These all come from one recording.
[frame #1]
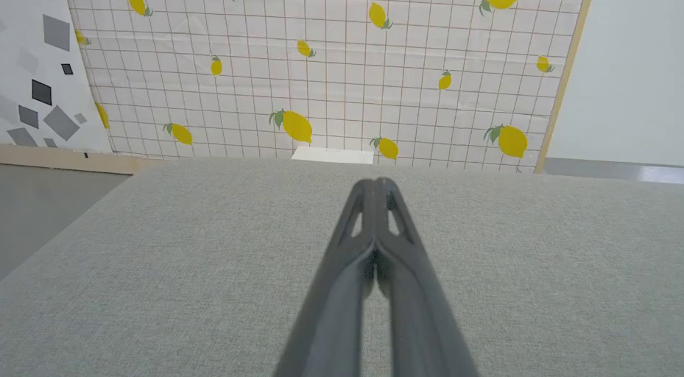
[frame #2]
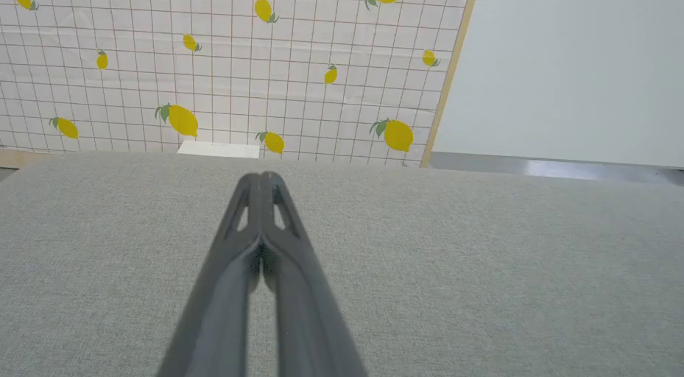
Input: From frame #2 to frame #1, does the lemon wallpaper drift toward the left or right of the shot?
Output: Right
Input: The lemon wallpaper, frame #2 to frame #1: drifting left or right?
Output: Right
